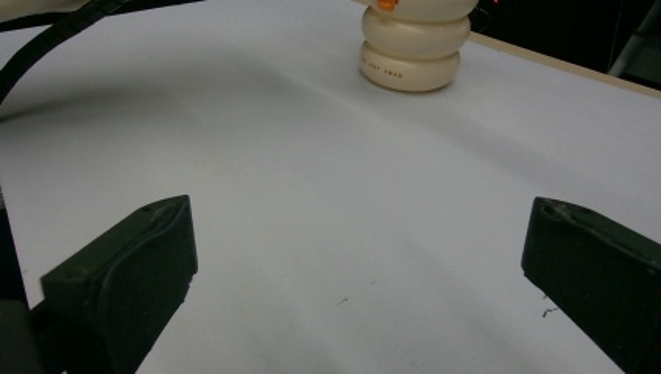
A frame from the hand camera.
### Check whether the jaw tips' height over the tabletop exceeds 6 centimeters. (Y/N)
Y

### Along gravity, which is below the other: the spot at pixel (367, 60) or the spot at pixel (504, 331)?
It's the spot at pixel (504, 331).

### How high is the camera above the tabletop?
The camera is at 15.8 centimeters.

